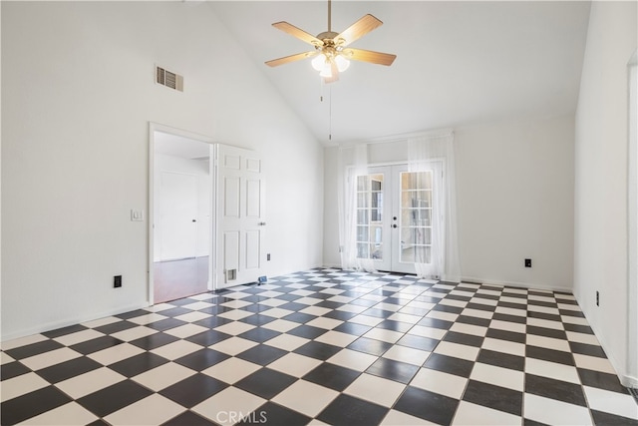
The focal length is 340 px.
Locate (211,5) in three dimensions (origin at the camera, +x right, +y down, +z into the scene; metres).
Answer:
(-1.45, -2.81, 4.61)

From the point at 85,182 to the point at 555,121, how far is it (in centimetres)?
607

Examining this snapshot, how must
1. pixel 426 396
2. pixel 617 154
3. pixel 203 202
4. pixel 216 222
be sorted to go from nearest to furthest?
pixel 426 396, pixel 617 154, pixel 216 222, pixel 203 202

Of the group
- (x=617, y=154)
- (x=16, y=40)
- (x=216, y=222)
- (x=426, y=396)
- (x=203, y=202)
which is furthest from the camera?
(x=203, y=202)

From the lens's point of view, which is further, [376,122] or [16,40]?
[376,122]

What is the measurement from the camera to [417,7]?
12.7 ft

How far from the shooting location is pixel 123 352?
265 cm

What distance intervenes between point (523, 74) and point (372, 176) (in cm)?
290

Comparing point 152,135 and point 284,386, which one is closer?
point 284,386

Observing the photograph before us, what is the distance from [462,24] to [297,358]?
398 cm

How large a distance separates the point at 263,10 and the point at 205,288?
3.89 metres

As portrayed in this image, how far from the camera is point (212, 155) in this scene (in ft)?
15.9

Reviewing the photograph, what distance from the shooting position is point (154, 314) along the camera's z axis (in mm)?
3660

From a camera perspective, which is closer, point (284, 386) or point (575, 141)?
point (284, 386)

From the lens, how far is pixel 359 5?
397 centimetres

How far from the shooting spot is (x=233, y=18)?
472 centimetres

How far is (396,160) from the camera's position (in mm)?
6242

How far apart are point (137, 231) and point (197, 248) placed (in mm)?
4958

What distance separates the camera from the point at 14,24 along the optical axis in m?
2.91

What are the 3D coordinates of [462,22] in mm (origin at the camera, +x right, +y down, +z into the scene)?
(1641, -2185, 3896)

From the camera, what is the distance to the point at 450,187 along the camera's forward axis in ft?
18.4

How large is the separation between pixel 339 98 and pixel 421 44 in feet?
5.33

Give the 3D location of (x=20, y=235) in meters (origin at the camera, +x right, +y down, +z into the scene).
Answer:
(-2.60, 0.20, 2.96)
